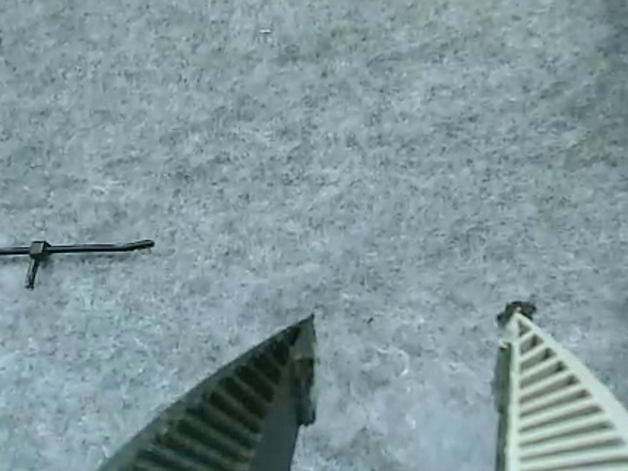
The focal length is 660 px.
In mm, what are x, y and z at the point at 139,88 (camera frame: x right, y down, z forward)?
(-52, -44, 199)

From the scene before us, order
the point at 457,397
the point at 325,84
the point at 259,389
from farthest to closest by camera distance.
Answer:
the point at 325,84 → the point at 457,397 → the point at 259,389

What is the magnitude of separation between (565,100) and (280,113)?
77mm

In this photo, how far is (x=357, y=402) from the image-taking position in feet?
0.543

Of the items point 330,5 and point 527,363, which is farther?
point 330,5

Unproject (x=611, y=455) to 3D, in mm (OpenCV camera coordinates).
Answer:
(41, 30, 90)

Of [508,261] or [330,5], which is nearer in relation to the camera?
[508,261]

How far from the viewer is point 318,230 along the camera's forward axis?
0.584 feet

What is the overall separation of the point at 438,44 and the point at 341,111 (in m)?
0.033

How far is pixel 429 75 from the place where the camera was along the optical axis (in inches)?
7.17

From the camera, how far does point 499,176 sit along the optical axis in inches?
6.78

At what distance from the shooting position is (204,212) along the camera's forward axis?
18.6cm

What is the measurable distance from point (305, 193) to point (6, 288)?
3.55 inches

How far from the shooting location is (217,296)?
7.06 inches

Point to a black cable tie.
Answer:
(38, 250)

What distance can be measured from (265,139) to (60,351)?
82mm

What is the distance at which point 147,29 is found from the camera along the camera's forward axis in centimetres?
20.3

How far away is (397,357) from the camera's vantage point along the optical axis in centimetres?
16.6
